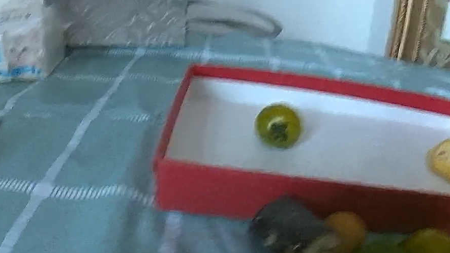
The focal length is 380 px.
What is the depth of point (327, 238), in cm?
16.7
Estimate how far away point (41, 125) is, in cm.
30.3
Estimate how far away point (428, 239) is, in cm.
16.8
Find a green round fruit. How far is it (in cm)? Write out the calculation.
Position in the image: (277, 124)
Edge pixels: (262, 109), (295, 142)
Span in pixels = sqrt((295 - 262)^2 + (142 - 109)^2) = 47 px
Physical span: about 3.6 cm
Distance from the camera = focal length * physical span / span in pixels = 380 * 3.6 / 47 = 29.1 cm
